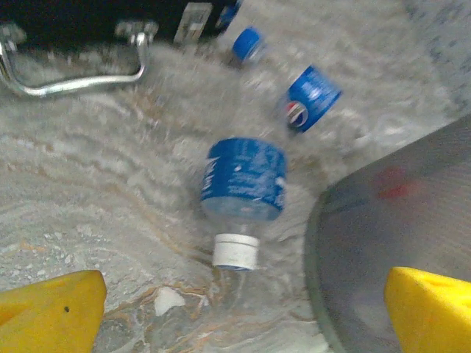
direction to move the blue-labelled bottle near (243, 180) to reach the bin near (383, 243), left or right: right
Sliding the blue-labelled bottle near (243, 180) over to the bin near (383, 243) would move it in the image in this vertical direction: down.
